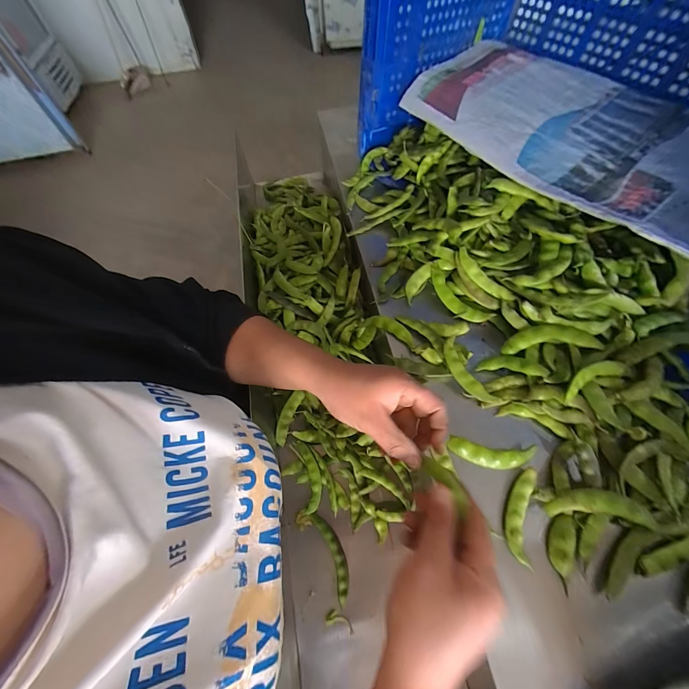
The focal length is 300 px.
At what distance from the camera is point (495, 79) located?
0.471 m

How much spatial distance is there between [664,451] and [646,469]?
27 millimetres

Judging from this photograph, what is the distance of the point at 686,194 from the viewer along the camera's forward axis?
37.2 cm

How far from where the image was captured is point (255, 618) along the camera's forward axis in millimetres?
197

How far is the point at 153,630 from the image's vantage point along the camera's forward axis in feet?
0.536

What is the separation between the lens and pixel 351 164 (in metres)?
0.723

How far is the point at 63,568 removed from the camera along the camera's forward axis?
0.138 metres

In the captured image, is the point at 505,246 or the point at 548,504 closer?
the point at 548,504

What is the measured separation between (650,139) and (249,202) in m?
0.809

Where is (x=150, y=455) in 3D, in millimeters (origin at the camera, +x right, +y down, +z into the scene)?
(-129, 74, 202)

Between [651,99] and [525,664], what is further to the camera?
[651,99]

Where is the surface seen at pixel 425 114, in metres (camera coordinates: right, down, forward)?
(0.134, -0.383, 0.505)

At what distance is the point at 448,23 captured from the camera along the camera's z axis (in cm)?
46.8

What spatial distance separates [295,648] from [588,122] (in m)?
0.818

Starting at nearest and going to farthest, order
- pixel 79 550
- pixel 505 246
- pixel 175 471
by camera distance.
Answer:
pixel 79 550
pixel 175 471
pixel 505 246

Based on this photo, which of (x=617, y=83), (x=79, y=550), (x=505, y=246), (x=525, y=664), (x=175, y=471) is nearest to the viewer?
(x=79, y=550)

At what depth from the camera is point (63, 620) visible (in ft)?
0.429

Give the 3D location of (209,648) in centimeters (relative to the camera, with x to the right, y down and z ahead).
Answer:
(-7.7, 17.3, 17.2)

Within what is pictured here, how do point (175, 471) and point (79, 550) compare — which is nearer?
point (79, 550)

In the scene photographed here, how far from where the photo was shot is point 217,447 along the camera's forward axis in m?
0.228

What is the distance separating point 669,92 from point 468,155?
277 millimetres

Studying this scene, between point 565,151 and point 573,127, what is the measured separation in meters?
0.049

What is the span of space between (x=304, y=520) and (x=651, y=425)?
43.9 cm
